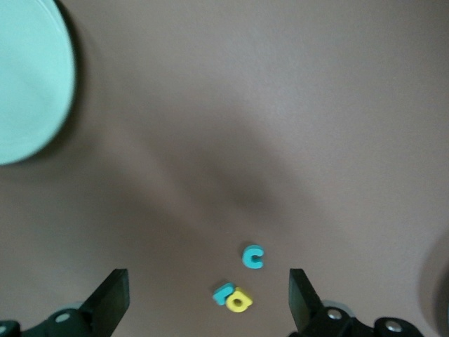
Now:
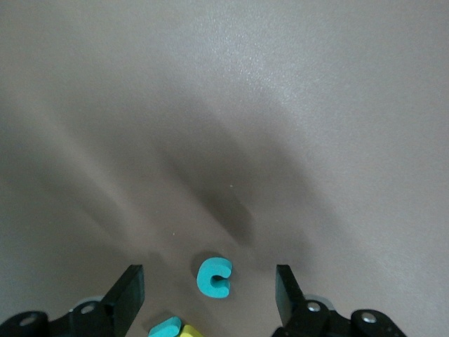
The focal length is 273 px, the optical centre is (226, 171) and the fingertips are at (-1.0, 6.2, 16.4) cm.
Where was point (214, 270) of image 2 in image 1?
[253, 252]
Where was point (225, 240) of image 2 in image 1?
[258, 233]
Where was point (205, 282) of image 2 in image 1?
[247, 259]
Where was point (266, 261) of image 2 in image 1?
[284, 246]
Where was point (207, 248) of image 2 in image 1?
[247, 239]
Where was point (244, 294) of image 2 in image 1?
[272, 266]
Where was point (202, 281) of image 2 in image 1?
[245, 259]
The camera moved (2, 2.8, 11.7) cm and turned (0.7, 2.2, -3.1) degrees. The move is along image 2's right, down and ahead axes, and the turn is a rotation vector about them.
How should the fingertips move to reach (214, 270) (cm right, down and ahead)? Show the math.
Match in image 1: (253, 252)
Lens distortion: small
Corrected for the turn = (253, 252) rotated by (-0.7, -2.2, 3.1) degrees = (238, 256)
Disparity in x = 238 - 214 = 24 px
Pixels from centre = 238 - 226 = 12 px
Depth = (focal length * move right - pixels from centre * move ahead) / disparity = (273 * 2 - 12 * 11.7) / 24 = (546 - 140.4) / 24 = 405.6 / 24 = 16.9 cm
Right of the camera = (x - centre x) * depth / focal length = (214 - 226) * 16.9 / 273 = -0.7 cm
Down from the camera = (y - centre y) * depth / focal length = (270 - 171) * 16.9 / 273 = 6.1 cm
From the fingertips = (right, down, depth) - fingertips = (-0.7, 6.1, 16.9) - (-1.0, 6.2, 16.4) = (0.3, -0.1, 0.5) cm
Would the fingertips close on that exact spot? yes
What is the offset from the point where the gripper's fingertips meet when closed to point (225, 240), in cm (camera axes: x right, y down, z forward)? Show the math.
Match in image 1: (258, 233)
Lens distortion: small
Corrected for the turn = (258, 233) rotated by (-0.7, -2.2, 3.1) degrees = (244, 238)
Disparity in x = 244 - 225 = 19 px
Pixels from centre = 244 - 226 = 18 px
Depth = (focal length * move right - pixels from centre * move ahead) / disparity = (273 * 2 - 18 * 11.7) / 19 = (546 - 210.6) / 19 = 335.4 / 19 = 17.7 cm
Right of the camera = (x - centre x) * depth / focal length = (225 - 226) * 17.7 / 273 = -0.1 cm
Down from the camera = (y - centre y) * depth / focal length = (240 - 171) * 17.7 / 273 = 4.5 cm
From the fingertips = (right, down, depth) - fingertips = (-0.1, 4.5, 17.7) - (-1.0, 6.2, 16.4) = (0.9, -1.7, 1.3) cm
Would the fingertips close on that exact spot? maybe
